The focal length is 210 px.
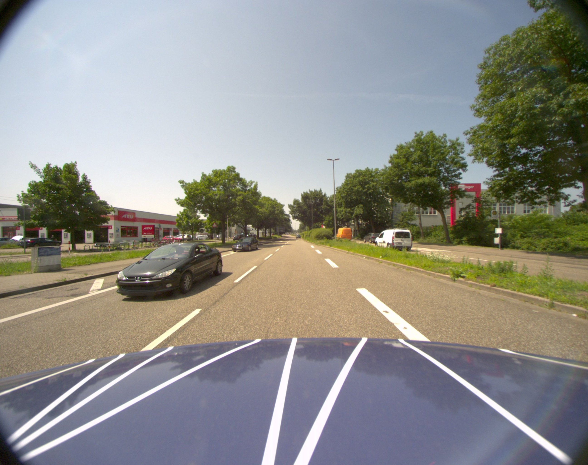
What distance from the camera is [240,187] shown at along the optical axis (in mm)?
27877

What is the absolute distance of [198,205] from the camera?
82.6 ft

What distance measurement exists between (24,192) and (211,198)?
14.8 meters

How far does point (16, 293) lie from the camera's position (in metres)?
6.45

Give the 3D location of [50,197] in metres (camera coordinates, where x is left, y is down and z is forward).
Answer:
(22.06, -3.37, 18.61)

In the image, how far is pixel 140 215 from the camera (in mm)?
46522

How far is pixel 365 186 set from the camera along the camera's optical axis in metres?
45.0

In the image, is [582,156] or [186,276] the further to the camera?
[582,156]

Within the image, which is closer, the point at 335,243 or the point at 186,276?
the point at 186,276

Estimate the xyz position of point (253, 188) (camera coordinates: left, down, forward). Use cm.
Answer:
(599, -663, 2959)

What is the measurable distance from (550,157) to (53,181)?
38.7 meters

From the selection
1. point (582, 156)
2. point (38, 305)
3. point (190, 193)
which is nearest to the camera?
point (38, 305)

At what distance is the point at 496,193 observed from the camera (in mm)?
16358

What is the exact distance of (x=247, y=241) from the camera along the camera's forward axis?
22703 mm

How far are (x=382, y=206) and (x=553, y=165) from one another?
30.1m

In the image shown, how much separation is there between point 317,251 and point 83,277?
46.3 feet

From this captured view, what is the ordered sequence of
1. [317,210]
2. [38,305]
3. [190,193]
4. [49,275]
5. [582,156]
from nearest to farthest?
[38,305] → [49,275] → [582,156] → [190,193] → [317,210]

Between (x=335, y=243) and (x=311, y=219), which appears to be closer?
(x=335, y=243)

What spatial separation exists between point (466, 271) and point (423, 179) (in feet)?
61.1

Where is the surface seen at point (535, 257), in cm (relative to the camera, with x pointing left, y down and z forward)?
(-1530, 142, 1314)

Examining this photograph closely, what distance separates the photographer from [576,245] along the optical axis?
18736mm

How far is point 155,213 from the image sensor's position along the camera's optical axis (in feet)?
169

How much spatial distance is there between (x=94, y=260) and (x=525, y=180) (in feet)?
92.9
